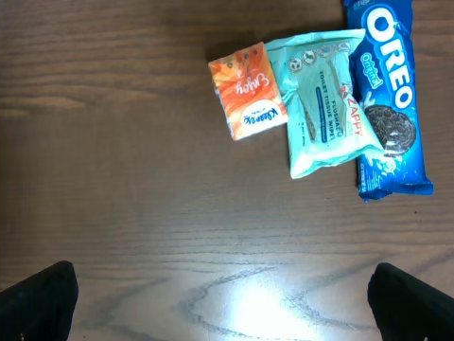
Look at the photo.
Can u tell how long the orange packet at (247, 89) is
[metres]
Approximately 0.07 metres
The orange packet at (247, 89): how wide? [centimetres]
Approximately 5 centimetres
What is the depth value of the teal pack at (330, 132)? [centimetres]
Approximately 26 centimetres
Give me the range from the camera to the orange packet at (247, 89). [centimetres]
Approximately 27 centimetres
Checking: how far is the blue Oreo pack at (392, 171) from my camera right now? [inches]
Approximately 10 inches
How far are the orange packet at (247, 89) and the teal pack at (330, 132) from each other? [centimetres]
Approximately 8 centimetres
